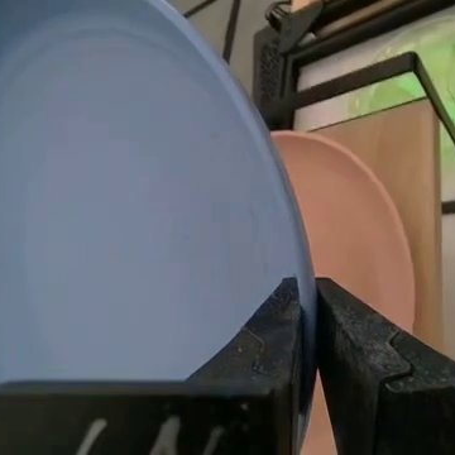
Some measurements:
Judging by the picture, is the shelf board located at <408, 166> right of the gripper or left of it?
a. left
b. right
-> b
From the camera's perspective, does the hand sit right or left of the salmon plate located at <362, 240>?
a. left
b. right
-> a
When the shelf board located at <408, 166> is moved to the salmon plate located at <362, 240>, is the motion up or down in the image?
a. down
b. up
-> a
